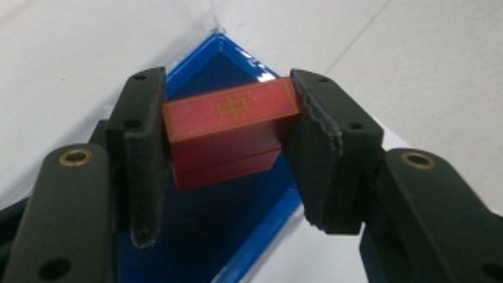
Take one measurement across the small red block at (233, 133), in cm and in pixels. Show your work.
Physical size ~ 2.7 cm
Opposite edges: (170, 147), (286, 122)
Apparent size = sqrt((286 - 170)**2 + (147 - 122)**2) = 119 px
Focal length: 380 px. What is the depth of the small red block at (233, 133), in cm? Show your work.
Depth = focal length * physical size / apparent size = 380 * 2.7 / 119 = 8.6 cm
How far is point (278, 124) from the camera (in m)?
0.087
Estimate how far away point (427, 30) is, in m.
0.219
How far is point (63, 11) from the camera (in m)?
0.207
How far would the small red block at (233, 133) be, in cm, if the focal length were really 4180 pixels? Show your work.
Depth = focal length * physical size / apparent size = 4180 * 2.7 / 119 = 94.8 cm
